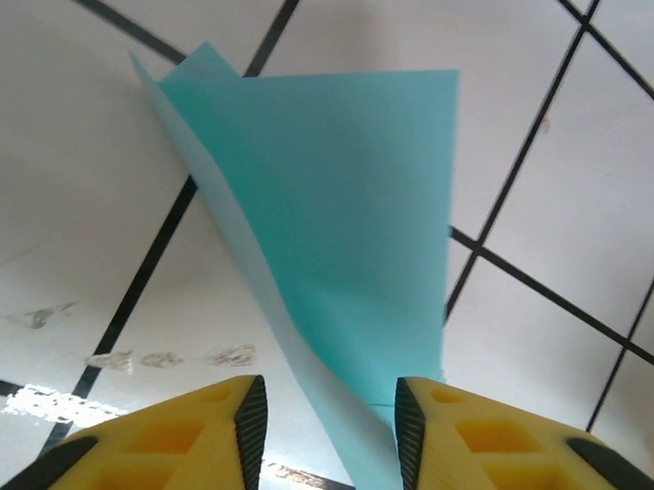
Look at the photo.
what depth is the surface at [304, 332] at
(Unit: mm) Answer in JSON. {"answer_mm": 130}
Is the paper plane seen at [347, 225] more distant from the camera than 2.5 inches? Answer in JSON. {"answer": true}
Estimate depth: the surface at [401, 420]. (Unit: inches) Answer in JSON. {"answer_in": 3.4}
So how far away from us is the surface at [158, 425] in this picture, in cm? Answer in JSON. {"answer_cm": 7.1}
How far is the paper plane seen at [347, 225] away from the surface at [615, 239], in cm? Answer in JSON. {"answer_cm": 13.0}
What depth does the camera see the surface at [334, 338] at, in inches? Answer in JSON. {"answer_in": 5.2}
